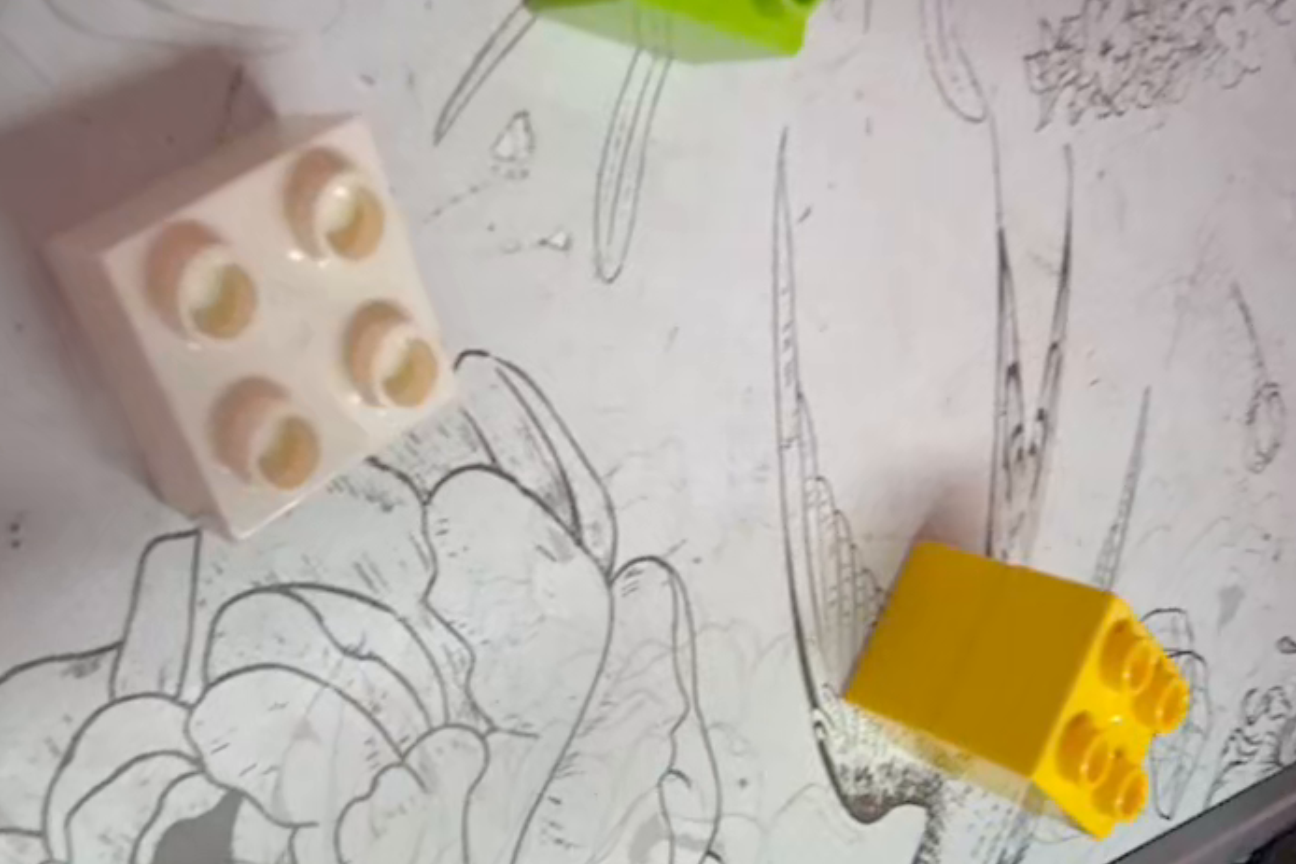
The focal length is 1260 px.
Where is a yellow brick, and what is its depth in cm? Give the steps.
Pixel: (1014, 667)
Endpoints: (978, 782), (1069, 583)
Span in pixels = sqrt((1069 - 978)**2 + (782 - 583)**2) = 219 px
Physical span ~ 3.4 cm
Distance = focal length * physical span / span in pixels = 1260 * 3.4 / 219 = 19.6 cm
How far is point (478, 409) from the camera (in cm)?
16.9
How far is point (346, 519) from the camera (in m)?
0.161
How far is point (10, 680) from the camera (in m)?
0.140
